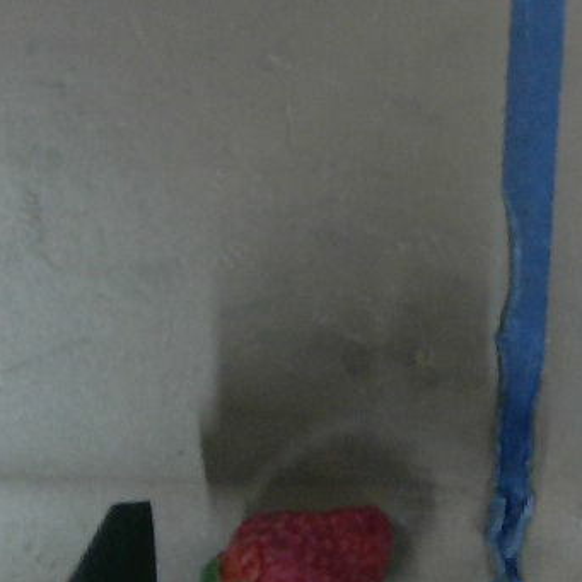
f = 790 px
To line up with the red strawberry, the gripper must shift left.
